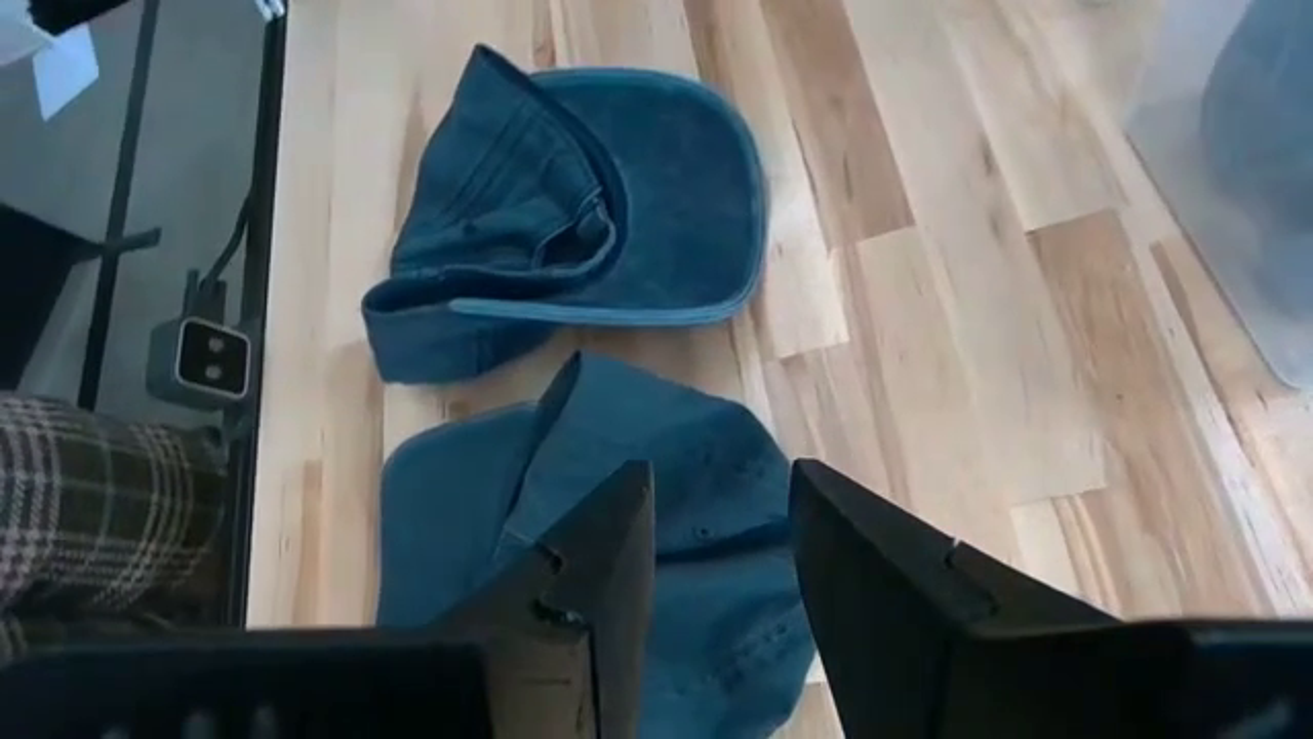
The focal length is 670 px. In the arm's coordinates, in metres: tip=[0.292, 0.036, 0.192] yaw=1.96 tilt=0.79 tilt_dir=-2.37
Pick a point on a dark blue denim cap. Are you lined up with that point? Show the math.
Dark blue denim cap: pixel (585, 222)
Spot straight below the gripper: (860, 572)
Gap right in the image ≈ -0.125 m
Gap up in the image ≈ 0.183 m
Image right, in the arm's axes = (cos(yaw), sin(yaw)) = (cos(1.96), sin(1.96)) = (-0.379, 0.925)
Image up, in the arm's axes = (-sin(yaw), cos(yaw)) = (-0.925, -0.379)
Move = gap right × image right + gap up × image up = -0.125 × (-0.379, 0.925) + 0.183 × (-0.925, -0.379) = (-0.122, -0.185) m
New position = tip + move = (0.292, 0.036) + (-0.122, -0.185) = (0.170, -0.149) m
Length of the move = √((-0.122)² + (-0.185)²) = 0.222 m
Lined up (within 0.02 m)? 0.222 ≥ 0.02, so no
